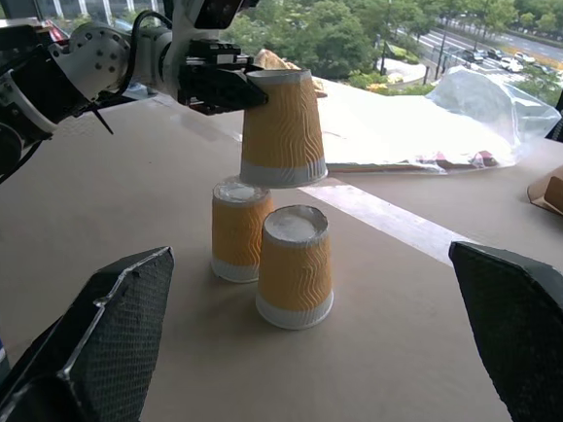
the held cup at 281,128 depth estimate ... 297 millimetres
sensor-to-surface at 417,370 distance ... 285 millimetres
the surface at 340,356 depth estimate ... 296 millimetres
